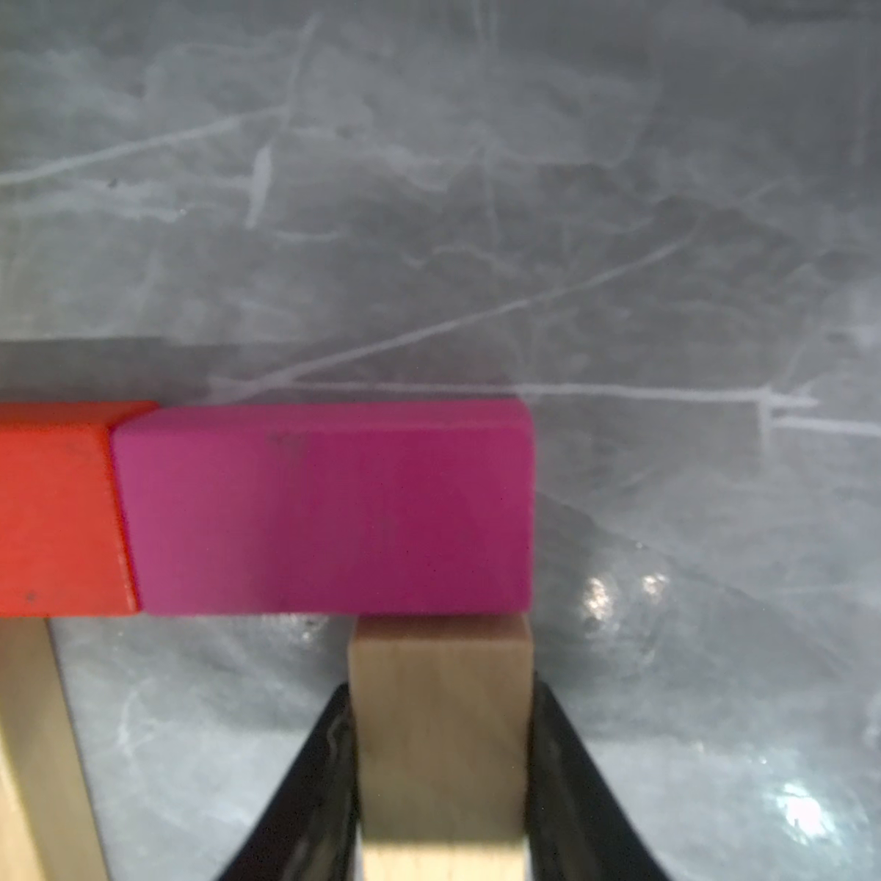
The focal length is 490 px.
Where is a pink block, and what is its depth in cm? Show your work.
Location: (341, 509)
Edges: (124, 511), (532, 506)
Size in the image = √((532 − 124)² + (511 − 506)²) = 408 px
Physical size ≈ 5.9 cm
Distance from the camera = focal length × physical size ÷ size in the image = 490 × 5.9 ÷ 408 = 7.1 cm
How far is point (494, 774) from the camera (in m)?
0.080
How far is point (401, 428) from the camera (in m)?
0.069
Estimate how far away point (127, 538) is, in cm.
7.4
